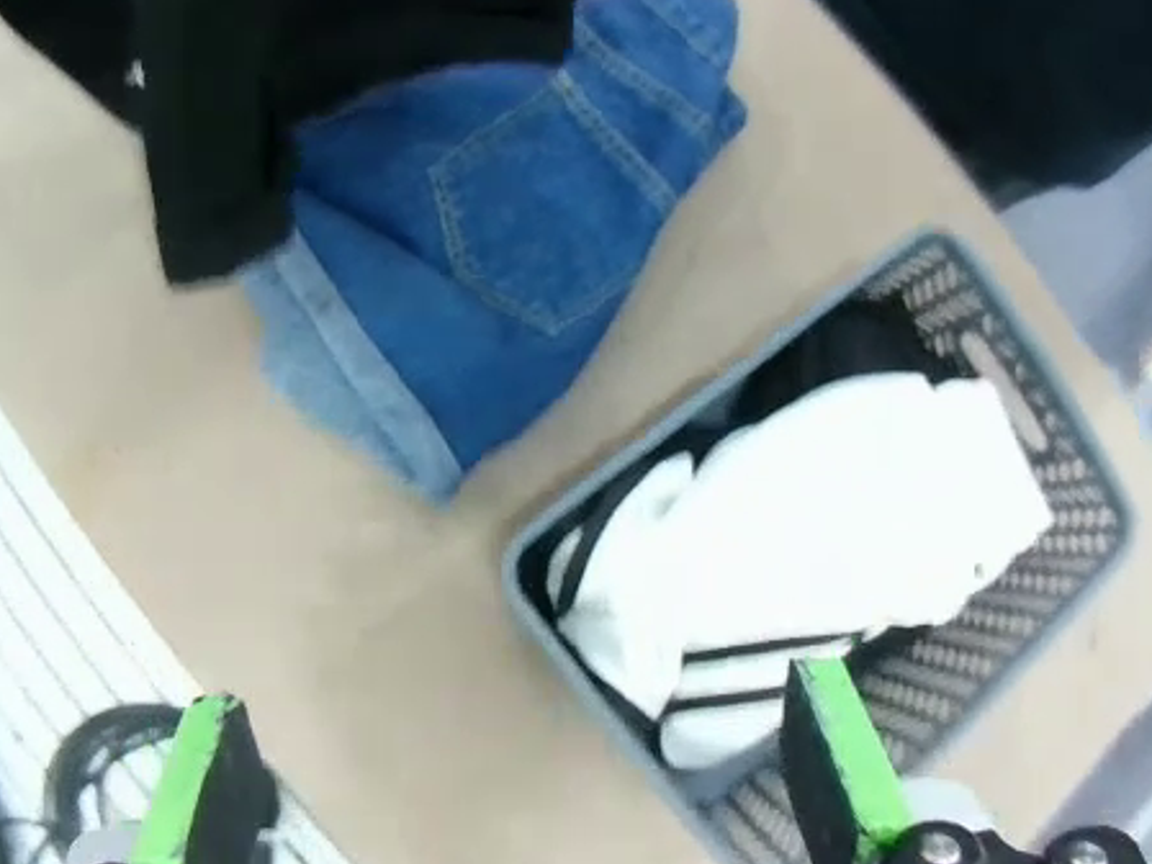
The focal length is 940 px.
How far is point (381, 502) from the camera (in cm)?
52.8
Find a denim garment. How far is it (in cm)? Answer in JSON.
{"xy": [487, 207], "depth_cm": 51.4}
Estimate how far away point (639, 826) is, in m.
0.535
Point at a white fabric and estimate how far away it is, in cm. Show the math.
Pixel: (880, 502)
Opposite edges: (742, 429), (834, 633)
Size in pixels = √((834 − 742)² + (633 − 429)²) = 224 px
Real size ≈ 10.6 cm
Depth = focal length × real size ÷ size in pixels = 940 × 10.6 ÷ 224 = 44.5 cm
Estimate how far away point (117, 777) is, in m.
0.617
